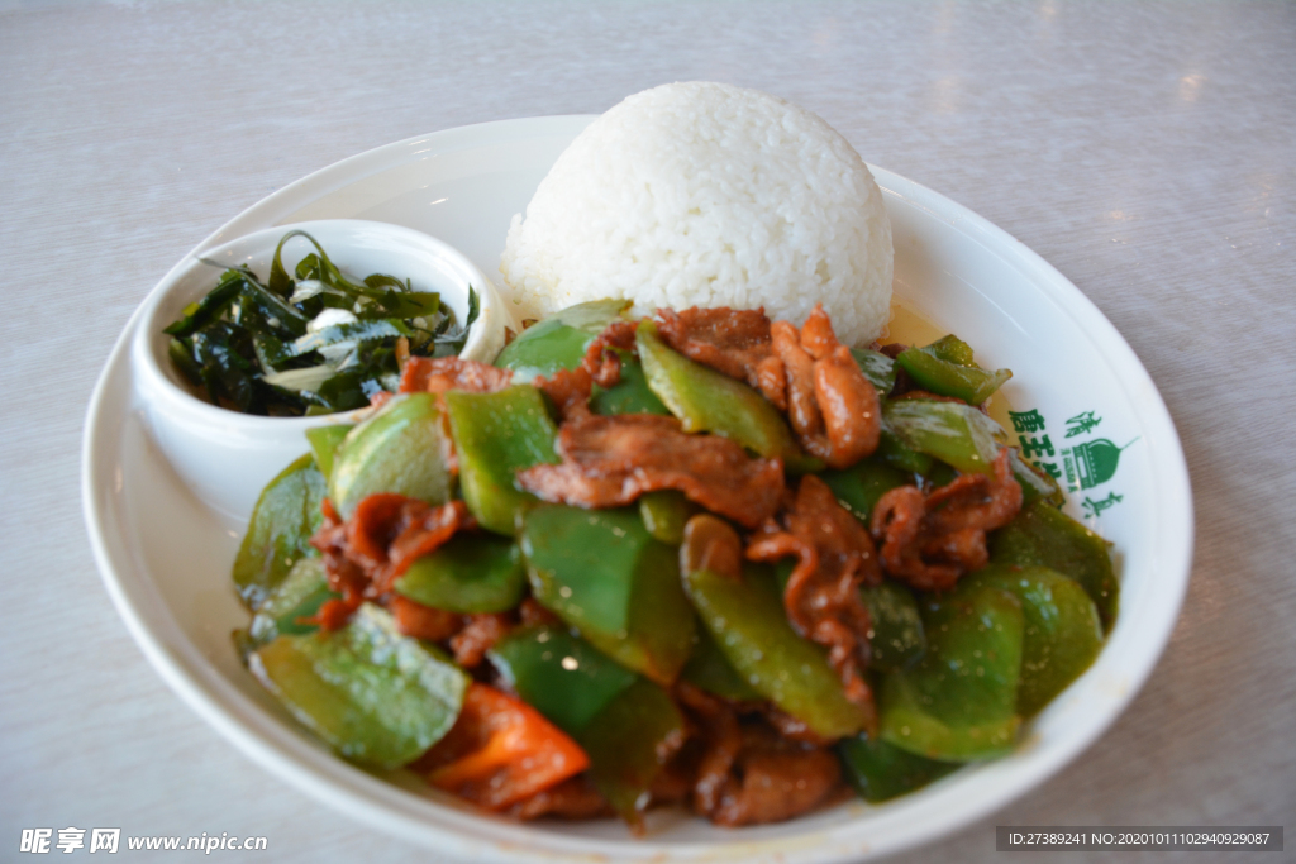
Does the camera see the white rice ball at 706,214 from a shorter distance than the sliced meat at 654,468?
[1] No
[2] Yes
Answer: 1
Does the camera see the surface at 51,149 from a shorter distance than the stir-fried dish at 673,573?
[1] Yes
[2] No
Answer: 2
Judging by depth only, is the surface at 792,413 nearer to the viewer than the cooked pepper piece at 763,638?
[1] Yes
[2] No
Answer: 2
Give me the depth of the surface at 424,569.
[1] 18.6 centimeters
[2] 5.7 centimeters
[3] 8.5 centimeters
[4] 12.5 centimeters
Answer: 1
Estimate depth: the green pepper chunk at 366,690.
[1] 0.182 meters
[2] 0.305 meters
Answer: 1
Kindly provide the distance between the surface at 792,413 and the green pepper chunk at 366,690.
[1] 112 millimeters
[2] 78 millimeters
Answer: 1
